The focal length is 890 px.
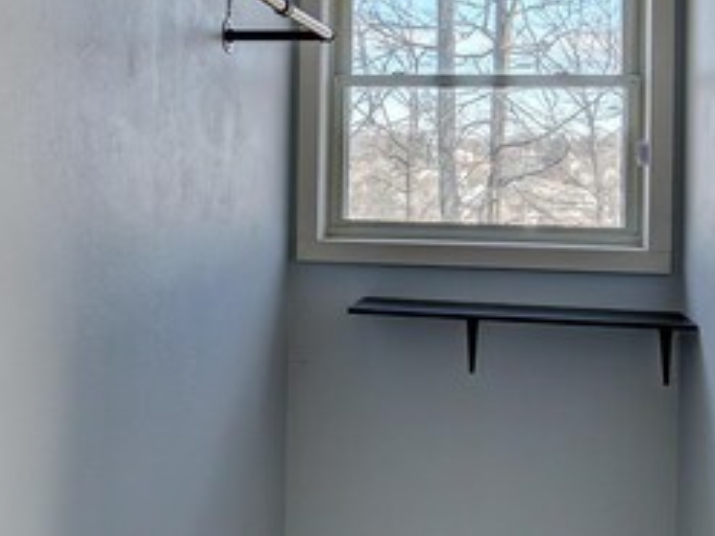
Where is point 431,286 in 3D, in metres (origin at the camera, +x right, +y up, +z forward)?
(0.24, -0.05, 2.99)

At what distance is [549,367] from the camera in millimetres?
2955

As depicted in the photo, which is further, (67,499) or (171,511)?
(171,511)

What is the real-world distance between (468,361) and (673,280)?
69cm

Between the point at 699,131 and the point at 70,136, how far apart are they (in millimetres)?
1765

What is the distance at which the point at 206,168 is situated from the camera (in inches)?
86.5

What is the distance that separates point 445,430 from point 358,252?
25.9 inches

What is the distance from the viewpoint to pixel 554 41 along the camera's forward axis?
9.56ft

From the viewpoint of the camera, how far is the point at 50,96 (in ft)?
4.74

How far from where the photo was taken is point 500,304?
2.94m

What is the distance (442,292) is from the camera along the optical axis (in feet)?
9.80

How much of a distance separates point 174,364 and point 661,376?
5.28 feet

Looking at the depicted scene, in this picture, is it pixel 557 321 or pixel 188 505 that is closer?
pixel 188 505

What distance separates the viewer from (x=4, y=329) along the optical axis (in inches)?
53.5

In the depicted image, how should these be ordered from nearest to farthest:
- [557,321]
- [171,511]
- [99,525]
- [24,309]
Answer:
[24,309] → [99,525] → [171,511] → [557,321]

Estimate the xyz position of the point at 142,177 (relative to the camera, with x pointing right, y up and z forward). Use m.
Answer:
(-0.45, 0.19, 1.82)

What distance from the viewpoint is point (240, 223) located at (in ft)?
8.19

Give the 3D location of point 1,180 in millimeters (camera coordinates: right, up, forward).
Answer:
(-537, 135, 1319)

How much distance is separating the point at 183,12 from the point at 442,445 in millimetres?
1710

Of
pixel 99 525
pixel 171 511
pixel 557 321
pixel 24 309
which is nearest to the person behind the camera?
pixel 24 309

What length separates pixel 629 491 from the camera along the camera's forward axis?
2.95 meters

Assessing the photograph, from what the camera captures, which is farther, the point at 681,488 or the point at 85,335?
the point at 681,488

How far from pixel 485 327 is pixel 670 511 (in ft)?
2.64
